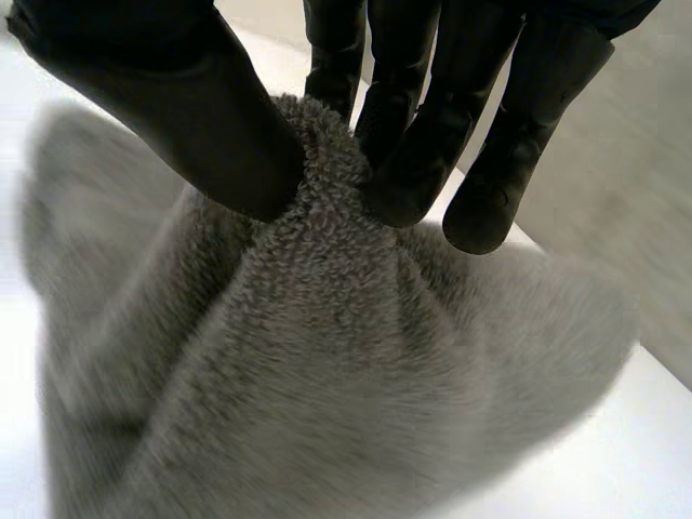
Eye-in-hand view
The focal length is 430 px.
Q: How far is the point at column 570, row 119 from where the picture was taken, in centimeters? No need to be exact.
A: 61
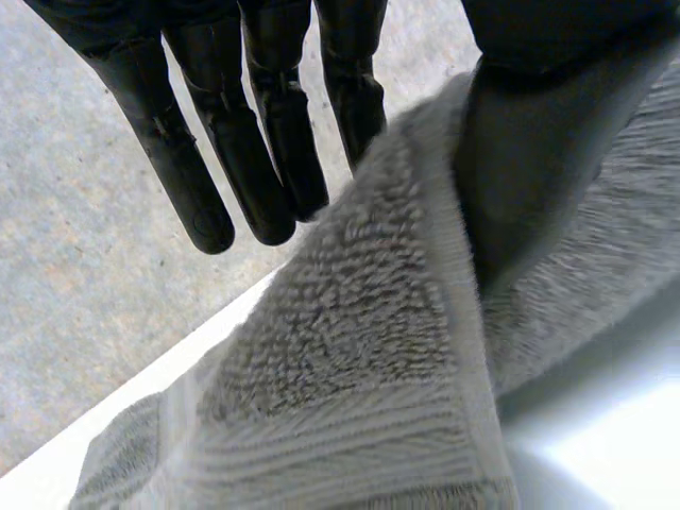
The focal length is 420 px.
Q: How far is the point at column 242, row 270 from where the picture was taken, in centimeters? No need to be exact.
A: 60
